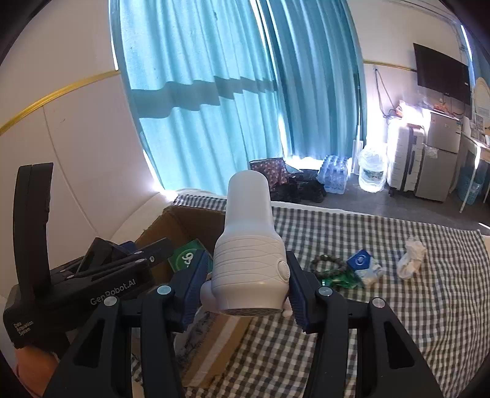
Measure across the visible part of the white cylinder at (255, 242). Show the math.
True span ≈ 3.6 cm
Endpoints: (217, 240), (284, 245)
Span in pixels = √((284 - 217)² + (245 - 240)²) = 67 px
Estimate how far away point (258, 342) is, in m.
0.262
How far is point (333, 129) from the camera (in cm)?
167.7
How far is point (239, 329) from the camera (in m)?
0.245
